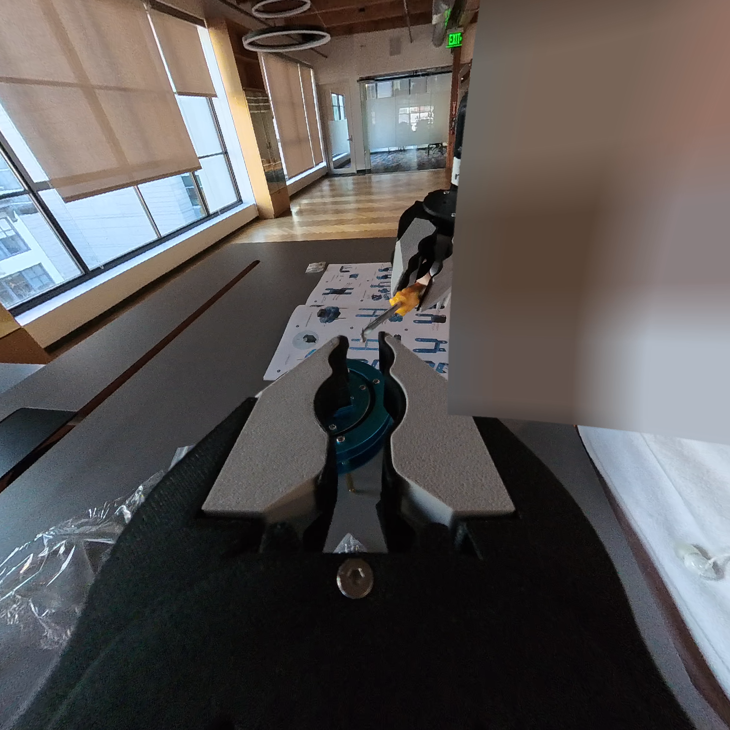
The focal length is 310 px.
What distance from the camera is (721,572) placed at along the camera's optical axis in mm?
187

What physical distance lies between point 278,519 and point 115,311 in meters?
4.274

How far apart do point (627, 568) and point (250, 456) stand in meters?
0.289

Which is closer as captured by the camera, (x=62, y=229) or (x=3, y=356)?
(x=3, y=356)

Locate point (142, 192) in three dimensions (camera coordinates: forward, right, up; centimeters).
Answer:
(399.6, -290.0, 225.5)

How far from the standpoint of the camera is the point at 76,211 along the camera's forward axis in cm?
326.7

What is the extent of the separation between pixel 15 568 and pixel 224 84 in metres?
6.890

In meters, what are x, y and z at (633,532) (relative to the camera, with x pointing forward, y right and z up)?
(0.248, 0.217, -0.135)

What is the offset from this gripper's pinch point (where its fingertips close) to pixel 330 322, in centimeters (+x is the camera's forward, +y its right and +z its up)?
(34.8, -5.6, 5.6)

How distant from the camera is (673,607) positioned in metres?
0.212

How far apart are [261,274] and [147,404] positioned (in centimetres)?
42.4

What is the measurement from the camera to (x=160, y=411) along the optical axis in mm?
388

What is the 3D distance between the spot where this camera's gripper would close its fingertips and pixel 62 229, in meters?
4.517

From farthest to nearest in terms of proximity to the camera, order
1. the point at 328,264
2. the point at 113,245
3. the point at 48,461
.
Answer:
the point at 113,245 > the point at 328,264 > the point at 48,461

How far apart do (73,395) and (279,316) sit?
311 mm

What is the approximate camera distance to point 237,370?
0.445 metres

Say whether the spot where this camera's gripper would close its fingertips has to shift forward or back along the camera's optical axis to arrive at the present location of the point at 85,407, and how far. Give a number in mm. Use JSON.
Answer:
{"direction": "forward", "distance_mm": 260}

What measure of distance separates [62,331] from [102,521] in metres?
3.643

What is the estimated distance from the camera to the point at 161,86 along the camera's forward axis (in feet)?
12.985

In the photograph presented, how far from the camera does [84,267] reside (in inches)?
129.76

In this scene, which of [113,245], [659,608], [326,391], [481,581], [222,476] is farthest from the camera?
[113,245]

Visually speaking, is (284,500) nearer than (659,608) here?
Yes

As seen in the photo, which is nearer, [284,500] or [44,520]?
[284,500]

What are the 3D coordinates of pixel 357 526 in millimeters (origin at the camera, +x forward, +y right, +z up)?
(261, -6, -137)

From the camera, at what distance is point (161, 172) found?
13.236 feet

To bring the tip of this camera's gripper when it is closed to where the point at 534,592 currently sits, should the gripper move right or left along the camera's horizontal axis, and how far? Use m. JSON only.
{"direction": "right", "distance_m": 0.027}

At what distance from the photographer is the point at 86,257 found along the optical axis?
338.0 cm
